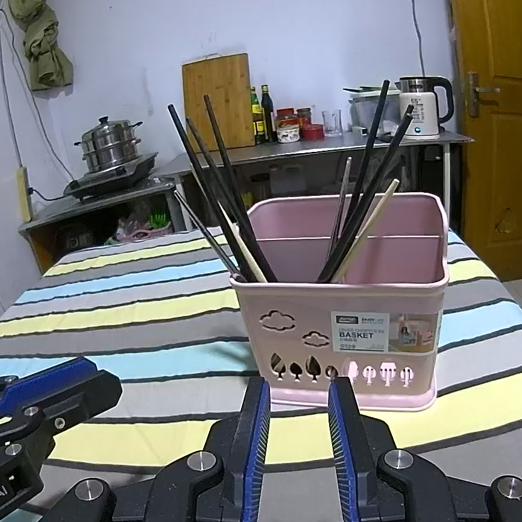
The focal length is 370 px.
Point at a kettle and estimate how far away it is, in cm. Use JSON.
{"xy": [422, 112], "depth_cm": 114.8}
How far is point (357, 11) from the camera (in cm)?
130.9
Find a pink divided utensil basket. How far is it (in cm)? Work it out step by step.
Location: (347, 338)
Endpoints: (238, 301), (442, 301)
Apparent size = 442 - 238 = 204 px
True size: about 13.6 cm
Depth = focal length * true size / apparent size = 370 * 13.6 / 204 = 24.7 cm
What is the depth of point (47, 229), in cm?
136.8
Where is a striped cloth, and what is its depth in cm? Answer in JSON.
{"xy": [510, 434], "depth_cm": 22.3}
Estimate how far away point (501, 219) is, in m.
1.47
